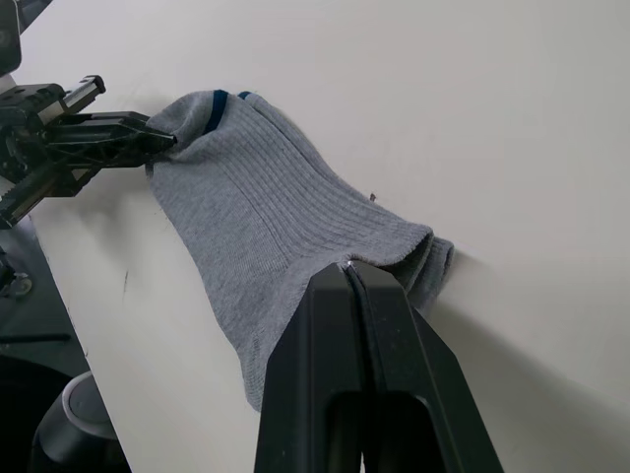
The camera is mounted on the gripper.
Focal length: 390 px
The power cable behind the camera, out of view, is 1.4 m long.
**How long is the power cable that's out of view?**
The power cable is 1.4 m long.

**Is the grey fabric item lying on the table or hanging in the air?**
Mostly lying on the table

**What distance separates the surface at (132, 280) from the camera? I need it in inches. Use a full sentence.**
Looking through the camera, the surface at (132, 280) is about 8.8 inches away.

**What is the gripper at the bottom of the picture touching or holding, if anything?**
Its closed tips are at the edge of the grey sock, and they seem to be touching or pinching it.

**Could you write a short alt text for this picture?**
Two black robotic grippers work with a grey ribbed garment on a white tabletop.

